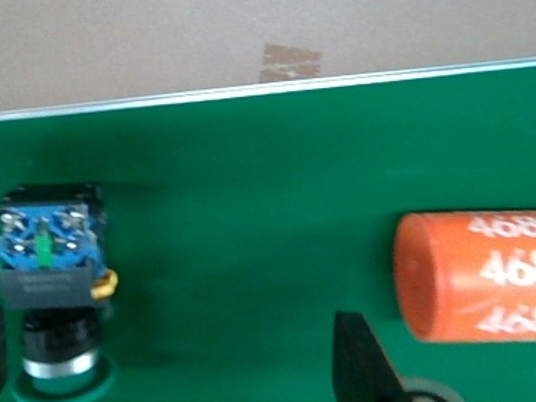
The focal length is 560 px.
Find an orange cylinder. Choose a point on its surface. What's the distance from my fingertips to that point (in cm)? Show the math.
Where the fingertips would meet: pixel (174, 324), depth ≈ 16.4 cm
Orange cylinder: pixel (528, 274), depth ≈ 19.0 cm
Ahead = object depth − fingertip depth = 19.0 − 16.4 = 2.6 cm
Right of the fingertips ≈ 11.9 cm
Down from the fingertips ≈ -0.7 cm
Straight-line distance = √(ahead² + right² + down²) = √(2.6² + 11.9² + (-0.7)²) = 12.2 cm
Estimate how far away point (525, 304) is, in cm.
18.9
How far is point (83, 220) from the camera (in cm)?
19.5
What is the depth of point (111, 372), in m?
0.224
